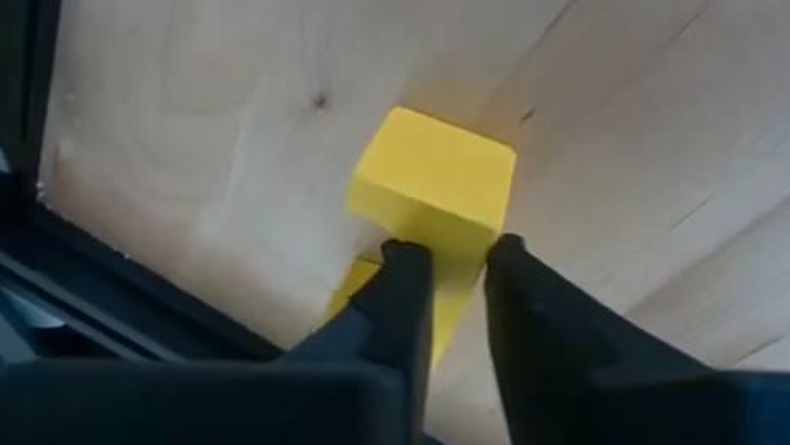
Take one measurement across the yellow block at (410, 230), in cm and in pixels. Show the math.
Physical span ≈ 2.7 cm
Endpoints: (349, 202), (481, 263)
Apparent span = sqrt((481 - 349)^2 + (263 - 202)^2) = 145 px
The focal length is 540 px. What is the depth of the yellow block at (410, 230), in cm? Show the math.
Distance = focal length * physical span / apparent span = 540 * 2.7 / 145 = 10.1 cm
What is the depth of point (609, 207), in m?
0.117
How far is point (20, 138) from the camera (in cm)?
14.3
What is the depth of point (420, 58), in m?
0.111
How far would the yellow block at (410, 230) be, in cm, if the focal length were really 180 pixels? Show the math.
Distance = focal length * physical span / apparent span = 180 * 2.7 / 145 = 3.4 cm
